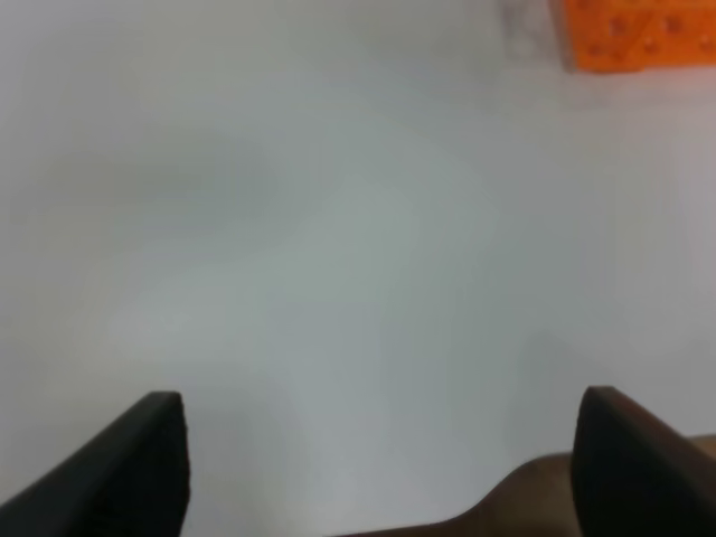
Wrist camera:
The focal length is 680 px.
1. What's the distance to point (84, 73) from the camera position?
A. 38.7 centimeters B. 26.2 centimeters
A
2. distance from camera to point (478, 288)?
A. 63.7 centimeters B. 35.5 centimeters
B
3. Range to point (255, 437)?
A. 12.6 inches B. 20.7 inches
A
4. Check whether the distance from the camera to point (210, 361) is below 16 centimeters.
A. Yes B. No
B
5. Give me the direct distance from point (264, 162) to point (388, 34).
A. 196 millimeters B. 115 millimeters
B
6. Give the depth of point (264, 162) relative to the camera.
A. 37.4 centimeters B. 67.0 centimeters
A
